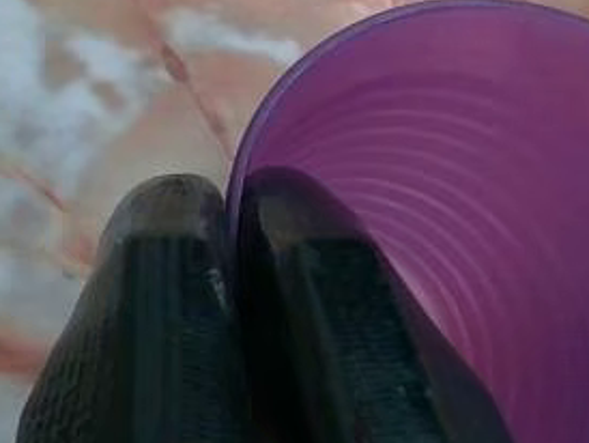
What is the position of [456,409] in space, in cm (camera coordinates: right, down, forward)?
(1.1, 1.3, 6.5)

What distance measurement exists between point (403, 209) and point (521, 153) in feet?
0.066

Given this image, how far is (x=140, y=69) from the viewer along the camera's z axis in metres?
0.234

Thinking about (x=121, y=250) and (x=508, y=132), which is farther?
(x=508, y=132)

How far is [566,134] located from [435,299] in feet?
0.121

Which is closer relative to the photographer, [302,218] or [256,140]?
[302,218]

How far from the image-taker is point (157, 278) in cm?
6.8

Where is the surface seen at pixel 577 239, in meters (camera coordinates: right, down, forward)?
(0.040, 0.002, 0.135)

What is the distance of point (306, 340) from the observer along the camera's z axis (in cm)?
6.8

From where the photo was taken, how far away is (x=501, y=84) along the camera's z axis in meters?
0.128

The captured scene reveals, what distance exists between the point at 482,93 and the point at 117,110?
0.399 feet

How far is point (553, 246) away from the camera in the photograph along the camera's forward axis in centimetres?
13.9

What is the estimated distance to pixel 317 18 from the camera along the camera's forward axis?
253 millimetres

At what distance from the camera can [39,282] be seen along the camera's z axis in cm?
20.3

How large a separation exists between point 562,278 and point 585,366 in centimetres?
1.3

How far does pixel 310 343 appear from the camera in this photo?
6.8 cm

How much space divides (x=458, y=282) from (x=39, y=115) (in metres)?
0.123

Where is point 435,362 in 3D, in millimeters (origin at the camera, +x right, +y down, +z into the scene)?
(10, 10, 67)

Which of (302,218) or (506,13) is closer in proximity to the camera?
(302,218)

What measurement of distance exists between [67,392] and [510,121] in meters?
0.087

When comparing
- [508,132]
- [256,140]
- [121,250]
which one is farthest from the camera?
[508,132]

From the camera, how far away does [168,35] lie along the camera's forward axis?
240 mm

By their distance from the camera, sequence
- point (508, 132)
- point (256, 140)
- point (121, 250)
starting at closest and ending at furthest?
point (121, 250)
point (256, 140)
point (508, 132)
